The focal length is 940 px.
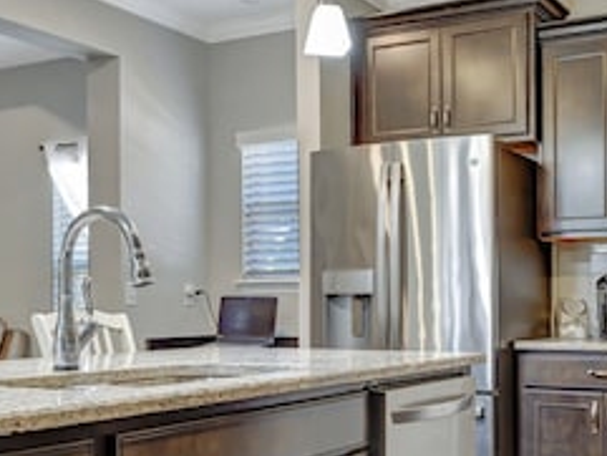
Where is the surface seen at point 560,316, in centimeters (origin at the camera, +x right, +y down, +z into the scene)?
(126, 43, 452)

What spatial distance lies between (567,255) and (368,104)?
124cm

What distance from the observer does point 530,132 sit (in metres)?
4.34

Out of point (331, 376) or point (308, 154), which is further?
point (308, 154)

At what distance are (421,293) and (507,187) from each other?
23.4 inches

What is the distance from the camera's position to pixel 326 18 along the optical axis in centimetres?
298

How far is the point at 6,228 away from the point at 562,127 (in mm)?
4150

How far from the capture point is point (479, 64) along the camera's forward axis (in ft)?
14.7

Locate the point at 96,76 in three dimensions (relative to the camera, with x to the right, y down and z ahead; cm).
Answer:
(-110, -79, 535)

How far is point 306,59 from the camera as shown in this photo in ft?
15.4

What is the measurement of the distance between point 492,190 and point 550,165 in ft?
1.56

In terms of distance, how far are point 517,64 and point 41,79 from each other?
368 centimetres

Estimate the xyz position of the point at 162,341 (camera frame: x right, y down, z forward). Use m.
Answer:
(-0.80, 0.66, 5.44)

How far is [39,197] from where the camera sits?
670 cm

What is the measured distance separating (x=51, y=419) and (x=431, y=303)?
2.85m

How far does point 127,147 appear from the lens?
5265 mm

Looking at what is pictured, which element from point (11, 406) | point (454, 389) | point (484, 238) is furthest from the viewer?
point (484, 238)

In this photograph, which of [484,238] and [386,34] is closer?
[484,238]

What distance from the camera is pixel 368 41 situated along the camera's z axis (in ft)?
15.9

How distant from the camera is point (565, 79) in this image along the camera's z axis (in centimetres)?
430

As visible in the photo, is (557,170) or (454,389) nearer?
(454,389)

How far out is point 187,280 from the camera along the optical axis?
5655 millimetres

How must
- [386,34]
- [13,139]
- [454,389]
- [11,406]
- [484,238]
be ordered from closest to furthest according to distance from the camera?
[11,406]
[454,389]
[484,238]
[386,34]
[13,139]
